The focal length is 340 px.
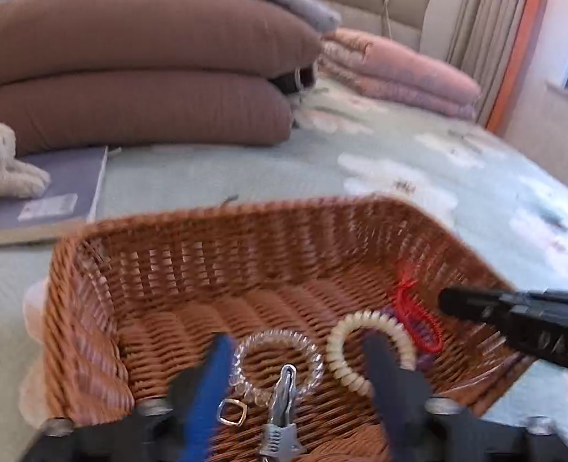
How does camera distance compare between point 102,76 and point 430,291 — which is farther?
point 102,76

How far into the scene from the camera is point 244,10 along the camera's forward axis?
41.4 cm

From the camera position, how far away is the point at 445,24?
1.765 metres

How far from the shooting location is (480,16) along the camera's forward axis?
1585 millimetres

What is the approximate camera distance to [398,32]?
5.129ft

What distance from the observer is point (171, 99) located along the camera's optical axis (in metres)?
0.414

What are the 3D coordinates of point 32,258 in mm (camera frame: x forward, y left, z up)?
(235, 216, -20)

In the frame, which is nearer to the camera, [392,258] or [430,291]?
[430,291]

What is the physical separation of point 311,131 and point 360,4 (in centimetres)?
128.1

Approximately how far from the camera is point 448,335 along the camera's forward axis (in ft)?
0.769

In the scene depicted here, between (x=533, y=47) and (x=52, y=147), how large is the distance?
2259 millimetres

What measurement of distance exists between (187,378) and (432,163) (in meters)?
0.660

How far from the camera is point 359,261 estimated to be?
0.292m

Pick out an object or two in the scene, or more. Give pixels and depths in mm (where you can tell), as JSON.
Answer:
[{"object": "clear coil bracelet", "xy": [278, 360]}, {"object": "cream coil bracelet", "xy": [347, 352]}, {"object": "red cord bracelet", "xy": [414, 316]}, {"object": "floral bedspread", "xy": [253, 161], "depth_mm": 459}, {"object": "metal clip", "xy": [280, 427], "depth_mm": 143}, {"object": "wicker basket", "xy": [87, 294], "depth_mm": 170}]

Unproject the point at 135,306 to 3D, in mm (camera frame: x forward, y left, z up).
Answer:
(208, 99, -48)

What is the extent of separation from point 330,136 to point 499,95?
65.64 inches

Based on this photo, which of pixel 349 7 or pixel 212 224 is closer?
pixel 212 224

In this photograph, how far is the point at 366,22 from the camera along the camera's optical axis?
1489 mm
